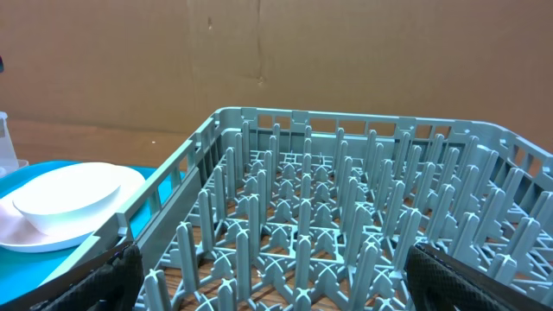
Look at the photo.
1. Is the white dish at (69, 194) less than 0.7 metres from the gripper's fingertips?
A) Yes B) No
A)
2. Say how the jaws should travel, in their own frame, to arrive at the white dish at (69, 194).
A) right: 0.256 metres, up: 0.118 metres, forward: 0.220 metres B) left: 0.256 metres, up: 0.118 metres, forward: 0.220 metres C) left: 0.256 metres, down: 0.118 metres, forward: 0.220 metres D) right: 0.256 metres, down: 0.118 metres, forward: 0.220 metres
C)
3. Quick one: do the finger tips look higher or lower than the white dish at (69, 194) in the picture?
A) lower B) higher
A)
